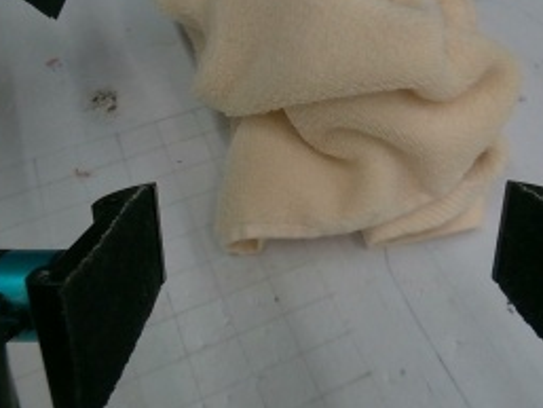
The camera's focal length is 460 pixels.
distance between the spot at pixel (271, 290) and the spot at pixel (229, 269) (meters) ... 0.023
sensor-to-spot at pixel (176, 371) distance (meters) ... 0.204
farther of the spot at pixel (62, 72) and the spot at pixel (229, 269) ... spot at pixel (62, 72)
